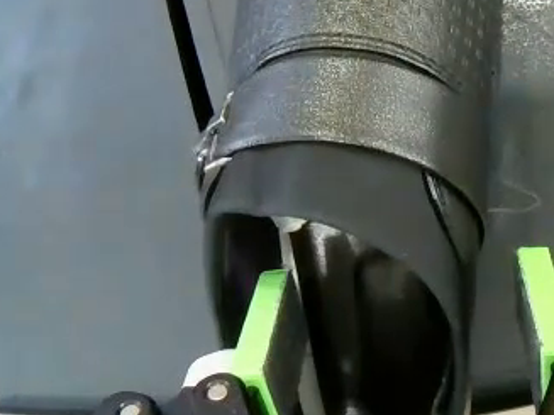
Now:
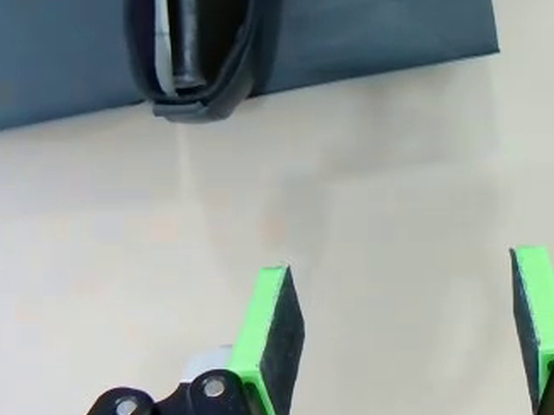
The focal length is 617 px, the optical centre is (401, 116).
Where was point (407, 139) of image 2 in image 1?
out of view
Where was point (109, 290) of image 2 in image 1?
out of view
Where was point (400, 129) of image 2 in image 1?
out of view
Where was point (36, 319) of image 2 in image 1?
out of view
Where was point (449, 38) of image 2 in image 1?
out of view
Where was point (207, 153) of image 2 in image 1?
out of view
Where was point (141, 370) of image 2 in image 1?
out of view
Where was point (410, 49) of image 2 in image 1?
out of view
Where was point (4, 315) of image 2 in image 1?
out of view
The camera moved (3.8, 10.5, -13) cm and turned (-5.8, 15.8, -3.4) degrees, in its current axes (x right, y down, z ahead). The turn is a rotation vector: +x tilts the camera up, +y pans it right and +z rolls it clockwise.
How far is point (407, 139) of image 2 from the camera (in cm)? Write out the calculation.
Match in image 1: out of view, so can't triangulate
Estimated depth ≈ 43.1 cm
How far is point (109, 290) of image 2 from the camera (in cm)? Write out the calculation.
Match in image 1: out of view, so can't triangulate
Estimated depth ≈ 41.8 cm
